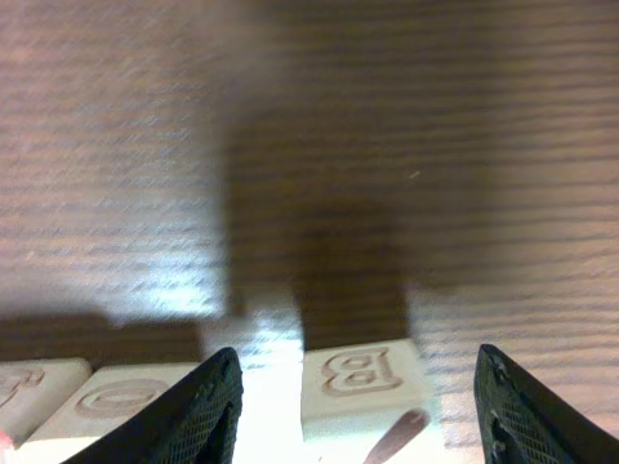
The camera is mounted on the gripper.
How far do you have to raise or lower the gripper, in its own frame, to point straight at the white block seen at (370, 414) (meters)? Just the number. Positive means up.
-0.001
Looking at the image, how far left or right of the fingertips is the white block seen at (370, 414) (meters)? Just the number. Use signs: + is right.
+0.004
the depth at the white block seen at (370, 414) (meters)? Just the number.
0.088
